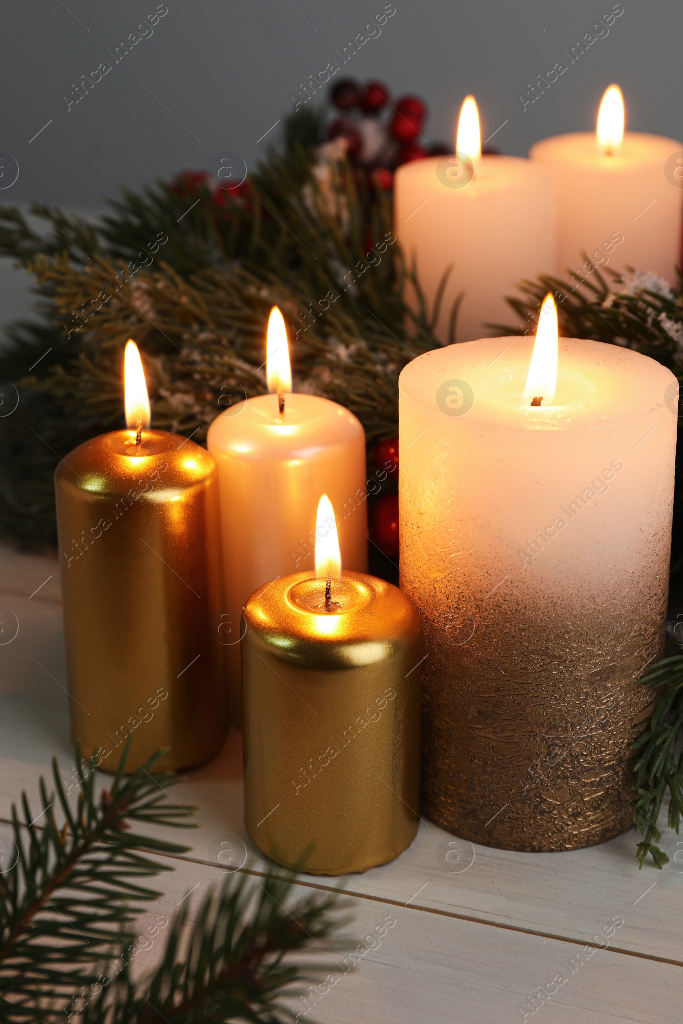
**Find the depth of the cream pillar candle at (284, 489). In centimeters, please.**
51.3 centimetres

**how about the small gold candle at (140, 591), is it farther than 38 centimetres from the camera**
Yep

**distance camera the candle flame at (544, 356)
In centimeters, please.**
46.3 centimetres

**what is distance of the textured gold candle base at (332, 722) to the camera
In centimeters, please.**
46.1 centimetres

**The candle flame at (544, 356) from the small gold candle at (140, 591), distance? In centimeters, please.**
14.0 centimetres

**Work out how far the spot at pixel (289, 715) is from the camera's viewpoint. In centimeters, please.**
46.4 centimetres

